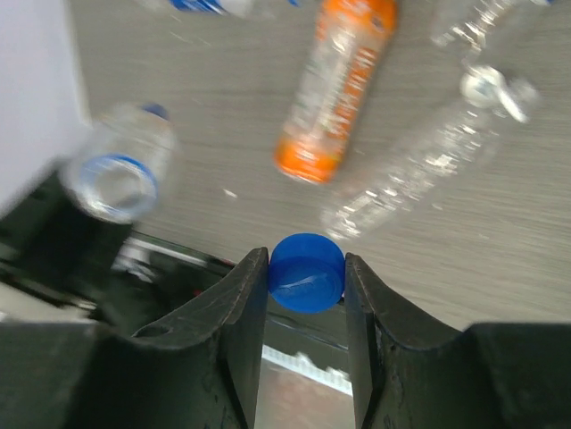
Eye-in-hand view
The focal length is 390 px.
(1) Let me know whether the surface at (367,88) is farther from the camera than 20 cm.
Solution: Yes.
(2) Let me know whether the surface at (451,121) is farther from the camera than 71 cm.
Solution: No.
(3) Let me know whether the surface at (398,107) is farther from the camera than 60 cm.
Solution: No.
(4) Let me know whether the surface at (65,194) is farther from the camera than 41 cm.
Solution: No.
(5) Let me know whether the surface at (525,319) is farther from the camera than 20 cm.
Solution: Yes.
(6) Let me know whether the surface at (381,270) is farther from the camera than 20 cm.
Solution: Yes.
